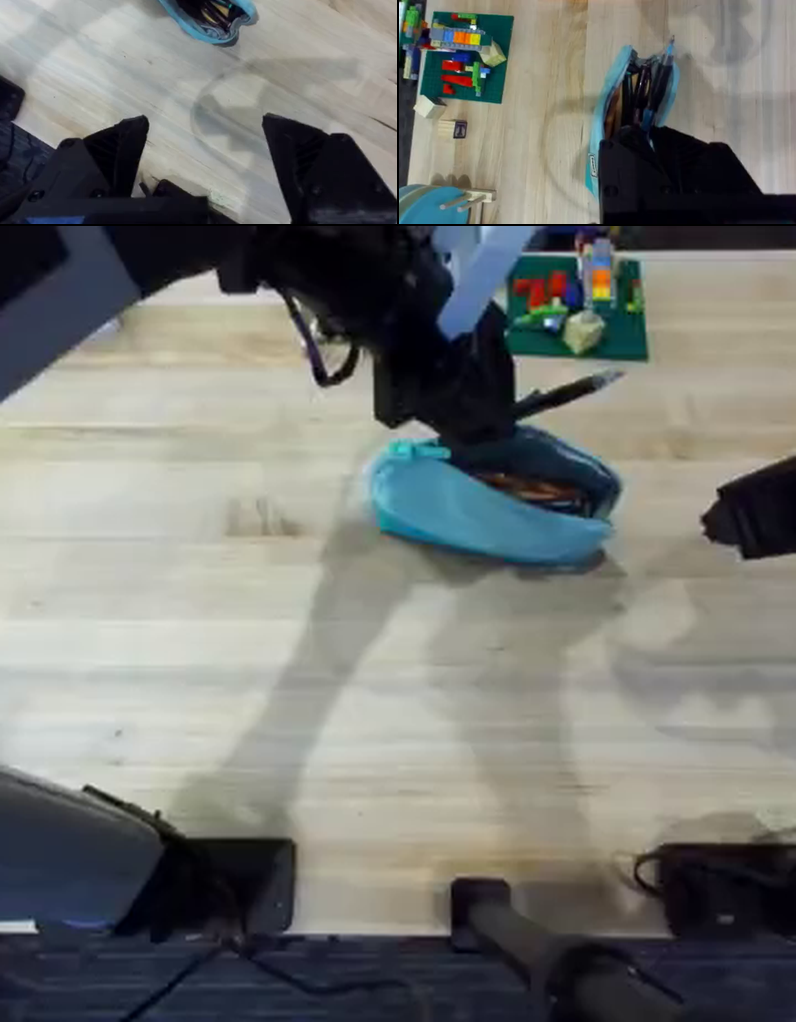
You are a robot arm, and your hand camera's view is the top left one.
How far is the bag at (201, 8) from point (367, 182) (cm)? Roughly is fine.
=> Approximately 32 cm
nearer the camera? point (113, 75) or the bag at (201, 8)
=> The bag at (201, 8)
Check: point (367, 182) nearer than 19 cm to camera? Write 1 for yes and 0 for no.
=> 1
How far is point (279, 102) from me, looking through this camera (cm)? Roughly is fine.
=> Approximately 40 cm
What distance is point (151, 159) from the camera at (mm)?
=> Approximately 458 mm
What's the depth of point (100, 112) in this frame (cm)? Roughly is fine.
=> Approximately 46 cm
